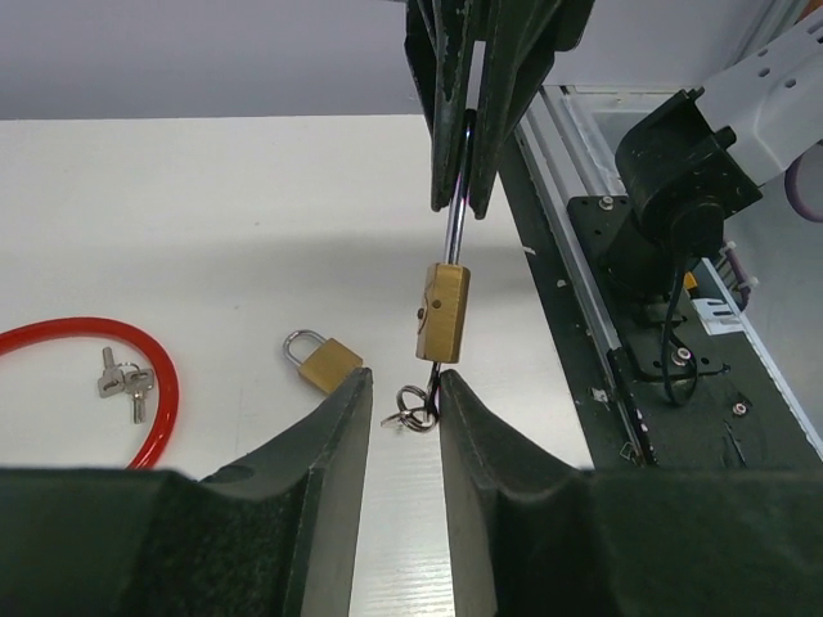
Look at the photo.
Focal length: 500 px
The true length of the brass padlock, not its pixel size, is 2.6 centimeters.
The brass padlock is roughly 1.2 centimeters across.
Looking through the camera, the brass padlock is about 13.1 centimeters away.
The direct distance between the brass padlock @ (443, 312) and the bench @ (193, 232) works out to 37.7 centimeters.
